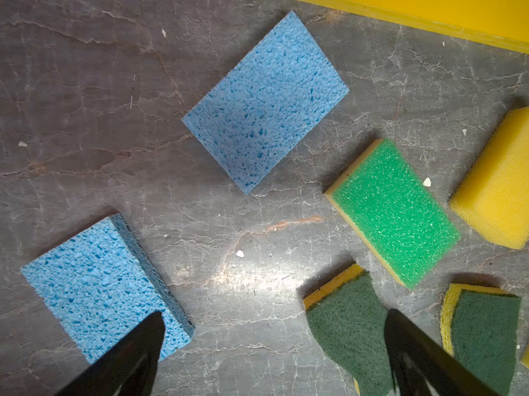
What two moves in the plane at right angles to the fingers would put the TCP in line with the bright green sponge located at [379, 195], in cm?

It needs 9 cm to the right and 0 cm up.

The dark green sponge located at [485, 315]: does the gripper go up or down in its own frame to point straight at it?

In gripper coordinates, pointing straight at the dark green sponge located at [485, 315] requires the gripper to move down.

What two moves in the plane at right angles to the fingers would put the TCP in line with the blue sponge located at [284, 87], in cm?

It needs 1 cm to the right and 8 cm up.

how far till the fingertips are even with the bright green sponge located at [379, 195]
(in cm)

Close to 11 cm.

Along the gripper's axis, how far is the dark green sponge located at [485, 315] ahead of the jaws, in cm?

I'd say 8 cm.

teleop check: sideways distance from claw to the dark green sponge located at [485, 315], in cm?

Something like 20 cm to the right.

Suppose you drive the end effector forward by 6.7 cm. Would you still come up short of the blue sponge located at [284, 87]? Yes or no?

Yes

